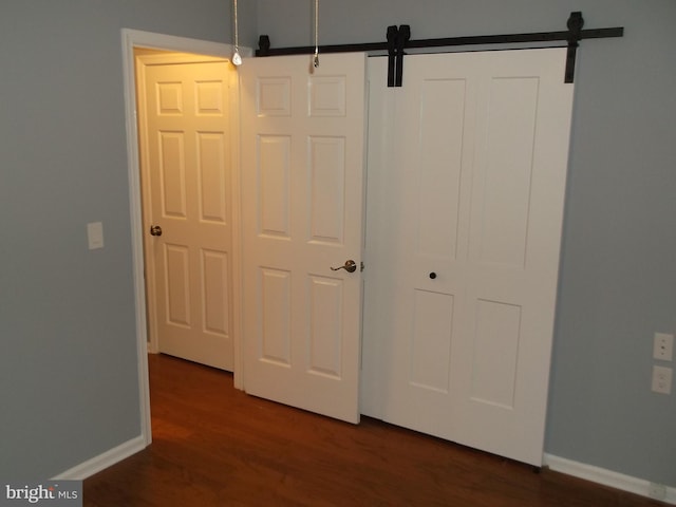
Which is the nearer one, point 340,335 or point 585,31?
point 585,31

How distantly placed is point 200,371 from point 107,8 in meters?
2.31

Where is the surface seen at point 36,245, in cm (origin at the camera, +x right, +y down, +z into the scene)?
(-122, -3, 235)

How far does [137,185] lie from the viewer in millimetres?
2742

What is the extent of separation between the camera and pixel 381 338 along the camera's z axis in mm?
3129

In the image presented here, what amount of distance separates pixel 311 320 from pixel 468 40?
1.64 m

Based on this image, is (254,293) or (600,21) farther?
(254,293)

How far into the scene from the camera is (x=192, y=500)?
255 cm

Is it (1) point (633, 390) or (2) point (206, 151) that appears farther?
(2) point (206, 151)

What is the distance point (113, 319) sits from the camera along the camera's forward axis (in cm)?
273

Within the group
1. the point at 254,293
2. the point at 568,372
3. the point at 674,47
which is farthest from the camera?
the point at 254,293

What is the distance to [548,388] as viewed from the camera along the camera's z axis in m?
2.75

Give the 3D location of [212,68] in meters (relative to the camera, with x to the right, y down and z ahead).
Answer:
(-0.76, -1.12, 3.52)

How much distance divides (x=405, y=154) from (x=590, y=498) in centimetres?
180

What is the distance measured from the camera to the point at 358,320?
3.09 meters

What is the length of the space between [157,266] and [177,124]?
1.00 meters

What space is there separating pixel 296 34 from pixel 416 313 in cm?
163

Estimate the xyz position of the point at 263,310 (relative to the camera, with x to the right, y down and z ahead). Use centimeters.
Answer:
(-43, 33, 338)

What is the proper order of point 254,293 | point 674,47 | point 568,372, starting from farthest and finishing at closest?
point 254,293
point 568,372
point 674,47

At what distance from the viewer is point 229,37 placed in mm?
3119

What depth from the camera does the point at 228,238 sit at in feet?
12.1

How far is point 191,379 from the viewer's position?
376cm

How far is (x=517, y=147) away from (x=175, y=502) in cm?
217
